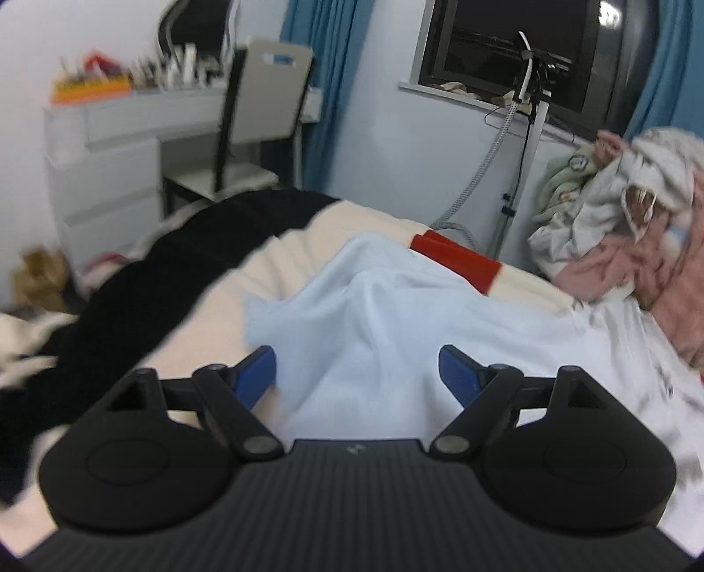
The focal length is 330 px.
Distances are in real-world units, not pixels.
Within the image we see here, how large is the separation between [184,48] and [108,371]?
1.386m

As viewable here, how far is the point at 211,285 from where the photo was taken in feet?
0.725

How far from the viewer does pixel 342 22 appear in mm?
1243

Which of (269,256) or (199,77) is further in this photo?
(199,77)

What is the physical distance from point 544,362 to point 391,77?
5.116ft

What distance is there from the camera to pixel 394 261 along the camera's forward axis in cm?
25.2

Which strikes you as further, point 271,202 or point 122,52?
point 122,52

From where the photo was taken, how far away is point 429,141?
4.630 feet

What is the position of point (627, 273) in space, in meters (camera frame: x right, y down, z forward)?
(0.773, 0.000, 0.695)

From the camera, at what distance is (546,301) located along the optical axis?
305 millimetres

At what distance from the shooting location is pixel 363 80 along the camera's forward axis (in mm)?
1446

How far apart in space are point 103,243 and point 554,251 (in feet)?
4.629

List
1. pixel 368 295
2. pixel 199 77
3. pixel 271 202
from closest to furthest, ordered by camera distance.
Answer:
pixel 368 295
pixel 271 202
pixel 199 77

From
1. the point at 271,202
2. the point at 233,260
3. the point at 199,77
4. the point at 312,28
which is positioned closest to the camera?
the point at 233,260

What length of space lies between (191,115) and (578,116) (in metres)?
1.572

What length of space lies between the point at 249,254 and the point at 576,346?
0.949ft

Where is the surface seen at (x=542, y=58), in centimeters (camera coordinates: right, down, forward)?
(63.1, -73.6, 79.8)

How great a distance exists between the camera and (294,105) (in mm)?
1083

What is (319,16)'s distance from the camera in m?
1.267

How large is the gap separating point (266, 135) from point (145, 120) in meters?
0.441

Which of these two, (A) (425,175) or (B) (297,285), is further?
(A) (425,175)

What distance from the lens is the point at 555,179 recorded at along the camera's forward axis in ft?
3.242

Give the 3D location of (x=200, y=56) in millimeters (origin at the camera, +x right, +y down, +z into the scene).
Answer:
(-677, -943, 1059)
